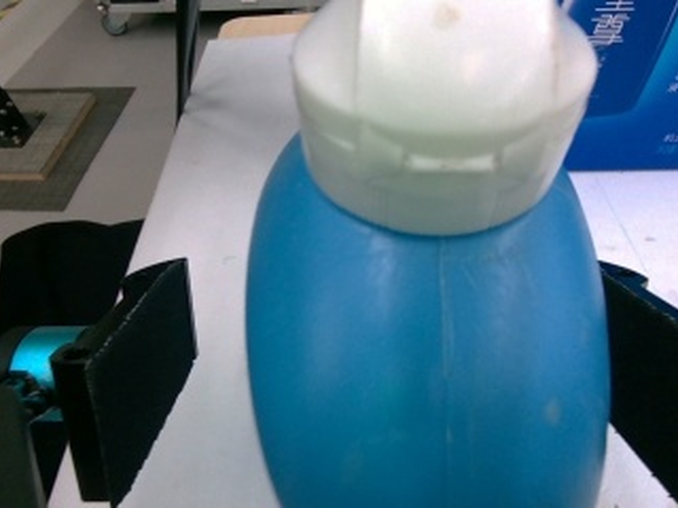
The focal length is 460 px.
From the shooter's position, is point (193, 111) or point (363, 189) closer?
point (363, 189)

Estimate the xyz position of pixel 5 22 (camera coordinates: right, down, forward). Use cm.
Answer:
(-147.3, -102.6, 197.4)

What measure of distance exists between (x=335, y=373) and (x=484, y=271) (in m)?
0.024

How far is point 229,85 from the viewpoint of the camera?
0.393 metres

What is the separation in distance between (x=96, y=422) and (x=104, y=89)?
1840 millimetres

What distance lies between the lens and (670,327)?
0.074 meters

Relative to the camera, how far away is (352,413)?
2.33 inches

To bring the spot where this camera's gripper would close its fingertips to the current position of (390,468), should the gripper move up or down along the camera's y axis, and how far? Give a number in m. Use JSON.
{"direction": "down", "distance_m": 0.021}

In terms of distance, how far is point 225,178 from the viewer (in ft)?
1.043

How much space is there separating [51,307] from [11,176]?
123.4 centimetres

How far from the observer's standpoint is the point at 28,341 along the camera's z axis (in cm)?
7.2

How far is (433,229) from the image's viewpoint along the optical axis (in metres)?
0.062

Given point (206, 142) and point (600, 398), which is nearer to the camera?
point (600, 398)

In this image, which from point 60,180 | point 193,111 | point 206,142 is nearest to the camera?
point 206,142

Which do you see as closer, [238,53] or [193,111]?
[193,111]

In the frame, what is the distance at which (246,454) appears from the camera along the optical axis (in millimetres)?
202

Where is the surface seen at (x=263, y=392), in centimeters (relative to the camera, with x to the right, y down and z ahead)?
(-1.1, 2.0, 6.6)

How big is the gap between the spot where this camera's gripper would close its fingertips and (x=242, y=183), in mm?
221

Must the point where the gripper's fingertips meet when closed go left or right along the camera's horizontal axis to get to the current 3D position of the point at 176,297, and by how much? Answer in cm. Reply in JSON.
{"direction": "left", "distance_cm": 3.8}

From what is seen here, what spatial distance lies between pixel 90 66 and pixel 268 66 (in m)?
1.667

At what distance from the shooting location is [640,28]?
0.232 m

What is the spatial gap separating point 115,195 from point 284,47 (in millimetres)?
992

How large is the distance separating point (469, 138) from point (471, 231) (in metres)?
0.013

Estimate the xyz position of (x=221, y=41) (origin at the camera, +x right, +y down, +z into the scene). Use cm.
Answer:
(-11.5, -20.9, 44.6)

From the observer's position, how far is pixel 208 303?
0.253m

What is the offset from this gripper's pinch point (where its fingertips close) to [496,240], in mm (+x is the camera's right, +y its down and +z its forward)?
(16, -8, -49)

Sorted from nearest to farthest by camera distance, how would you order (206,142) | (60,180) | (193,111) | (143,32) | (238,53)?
(206,142) < (193,111) < (238,53) < (60,180) < (143,32)
